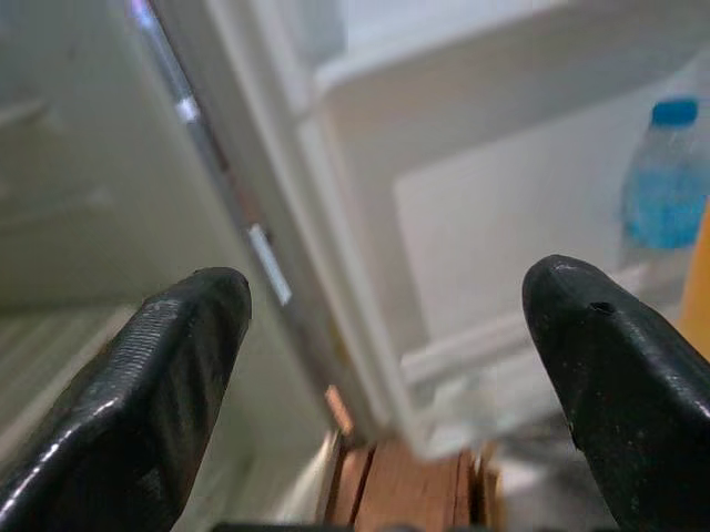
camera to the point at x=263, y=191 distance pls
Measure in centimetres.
Roughly 33.9 centimetres from the viewpoint.
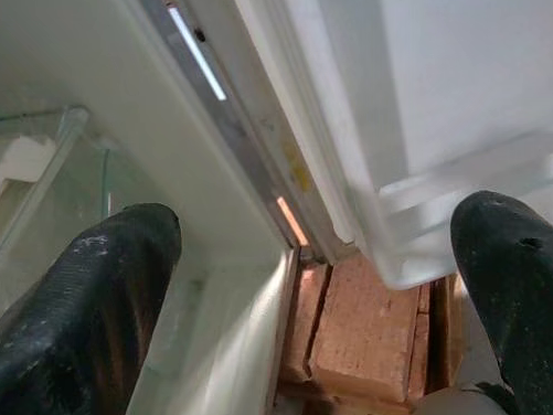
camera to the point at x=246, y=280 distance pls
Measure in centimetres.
Roughly 45.7 centimetres from the viewpoint.
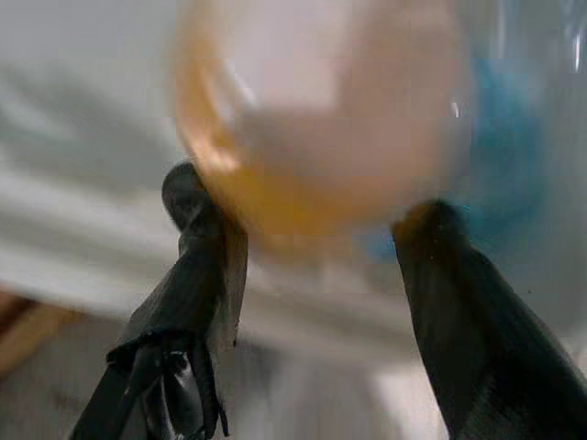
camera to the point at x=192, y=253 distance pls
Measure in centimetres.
Roughly 6.9 centimetres from the viewpoint.
